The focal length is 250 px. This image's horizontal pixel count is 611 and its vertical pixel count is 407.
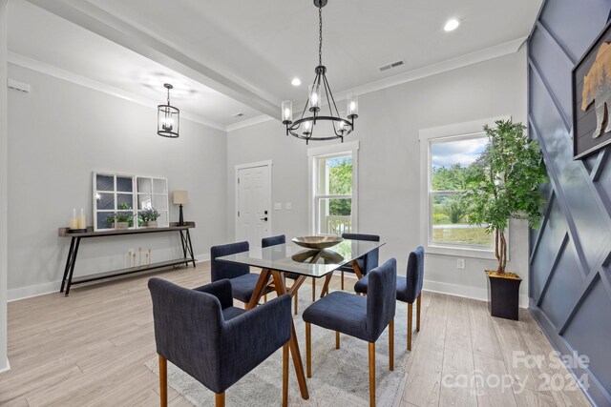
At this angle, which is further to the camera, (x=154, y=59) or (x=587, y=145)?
(x=154, y=59)

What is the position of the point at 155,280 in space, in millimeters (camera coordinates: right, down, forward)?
(-741, 381, 1256)

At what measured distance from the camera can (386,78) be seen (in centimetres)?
371

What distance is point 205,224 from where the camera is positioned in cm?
554

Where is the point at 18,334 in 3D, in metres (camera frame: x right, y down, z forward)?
(-2.66, 1.21, 2.36)

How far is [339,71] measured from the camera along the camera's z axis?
3.56m

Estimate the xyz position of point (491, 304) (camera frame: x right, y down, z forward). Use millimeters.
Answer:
(1953, 1064, 2680)

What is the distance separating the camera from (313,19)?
2551 mm

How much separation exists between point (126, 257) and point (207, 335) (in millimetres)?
4126

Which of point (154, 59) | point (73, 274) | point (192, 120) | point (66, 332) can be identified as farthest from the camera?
point (192, 120)

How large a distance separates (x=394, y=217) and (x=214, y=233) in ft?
12.9

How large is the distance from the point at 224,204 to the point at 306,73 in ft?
11.7

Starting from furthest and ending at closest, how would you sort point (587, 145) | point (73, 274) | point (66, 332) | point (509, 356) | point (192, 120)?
point (192, 120)
point (73, 274)
point (66, 332)
point (509, 356)
point (587, 145)

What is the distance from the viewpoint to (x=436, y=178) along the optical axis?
345 cm

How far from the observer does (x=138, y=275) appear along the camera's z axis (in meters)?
4.29

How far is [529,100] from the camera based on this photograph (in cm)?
280

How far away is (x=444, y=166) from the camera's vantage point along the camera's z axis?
341cm

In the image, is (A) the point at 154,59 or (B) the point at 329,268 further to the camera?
(A) the point at 154,59

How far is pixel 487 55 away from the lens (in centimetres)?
306

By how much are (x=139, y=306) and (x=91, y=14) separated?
2993mm

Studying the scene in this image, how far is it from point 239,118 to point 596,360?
570 cm

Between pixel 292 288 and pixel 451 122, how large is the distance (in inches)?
115
